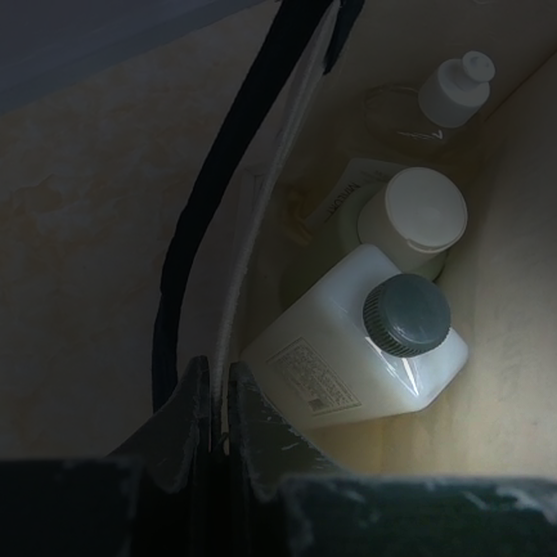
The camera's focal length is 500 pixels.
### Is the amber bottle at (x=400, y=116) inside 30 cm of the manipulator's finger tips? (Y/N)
Y

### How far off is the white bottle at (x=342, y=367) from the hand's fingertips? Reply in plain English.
Distance from the fingertips to the white bottle at (x=342, y=367): 10.2 cm.

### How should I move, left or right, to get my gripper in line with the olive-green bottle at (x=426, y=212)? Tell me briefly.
The olive-green bottle at (x=426, y=212) lies to the gripper's right.

